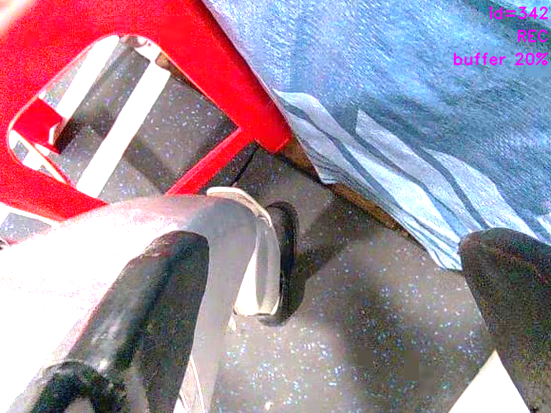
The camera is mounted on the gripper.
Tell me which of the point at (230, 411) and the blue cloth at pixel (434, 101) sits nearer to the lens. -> The blue cloth at pixel (434, 101).
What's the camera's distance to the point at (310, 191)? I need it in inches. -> 25.1 in.
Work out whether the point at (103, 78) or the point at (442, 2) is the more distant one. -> The point at (103, 78).
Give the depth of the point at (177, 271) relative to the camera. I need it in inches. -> 3.1 in.
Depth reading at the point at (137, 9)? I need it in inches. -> 12.2 in.
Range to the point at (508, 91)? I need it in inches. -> 6.3 in.
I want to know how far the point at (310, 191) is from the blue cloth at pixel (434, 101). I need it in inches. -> 17.7 in.
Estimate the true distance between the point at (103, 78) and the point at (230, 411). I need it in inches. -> 25.7 in.
